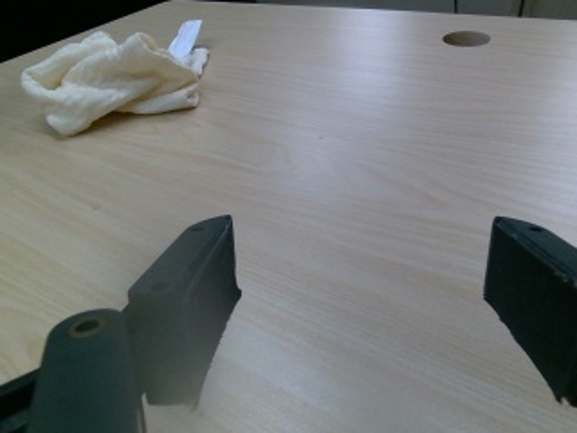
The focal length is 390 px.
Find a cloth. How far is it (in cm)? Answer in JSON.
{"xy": [101, 76], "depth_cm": 33.2}
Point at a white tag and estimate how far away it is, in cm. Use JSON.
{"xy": [181, 44], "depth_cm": 45.4}
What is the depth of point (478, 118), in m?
0.295
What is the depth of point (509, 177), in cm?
24.0
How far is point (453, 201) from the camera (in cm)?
22.9
